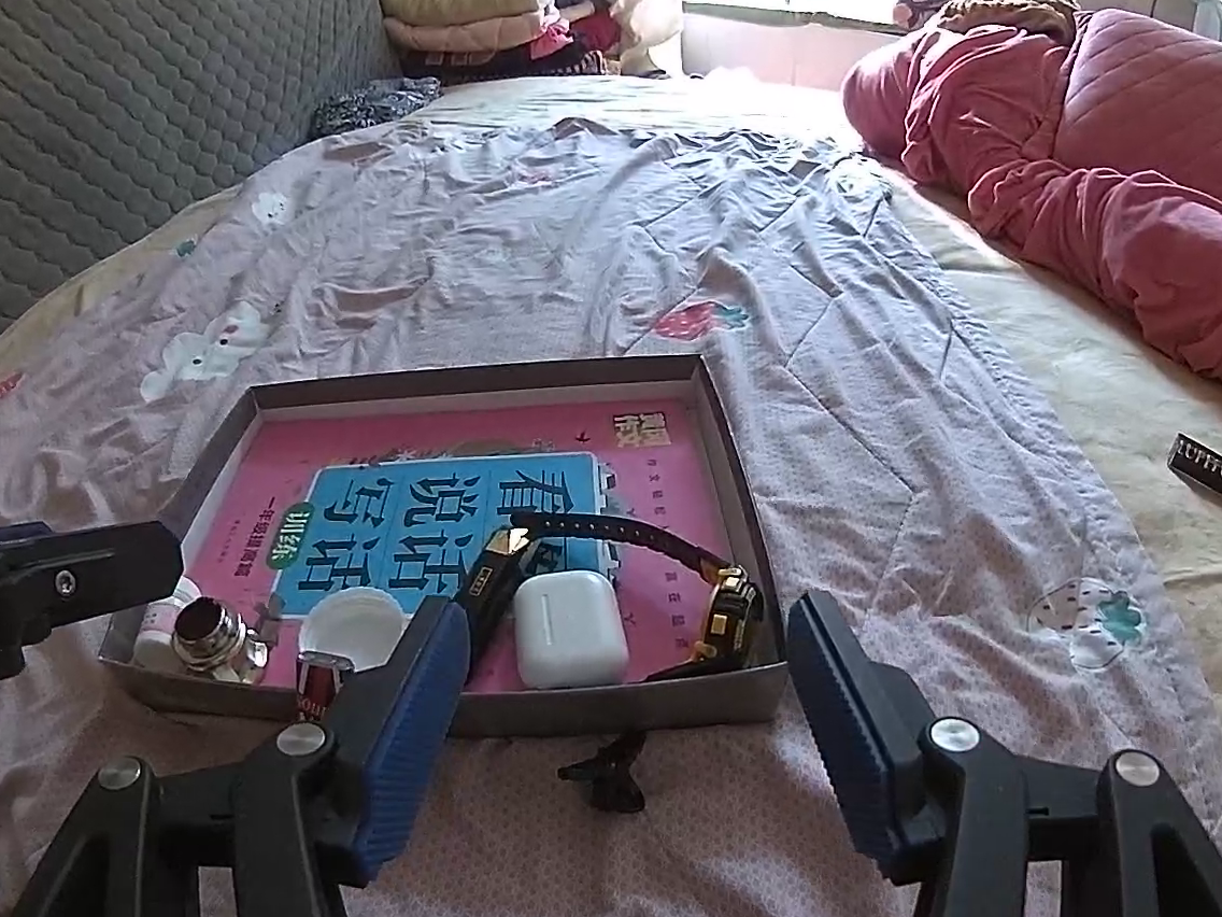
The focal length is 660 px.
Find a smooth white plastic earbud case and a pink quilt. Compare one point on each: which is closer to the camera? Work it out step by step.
Smooth white plastic earbud case: pixel (570, 636), depth: about 25.2 cm
Pink quilt: pixel (1150, 160), depth: about 57.6 cm
Compare the depths: 25.2 < 57.6
Closer to the camera: smooth white plastic earbud case
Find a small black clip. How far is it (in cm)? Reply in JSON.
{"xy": [612, 783], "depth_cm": 22.1}
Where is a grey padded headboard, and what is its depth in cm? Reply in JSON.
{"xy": [122, 122], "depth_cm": 72.6}
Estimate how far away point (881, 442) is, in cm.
39.2
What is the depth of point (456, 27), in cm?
163.6
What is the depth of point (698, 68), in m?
2.56
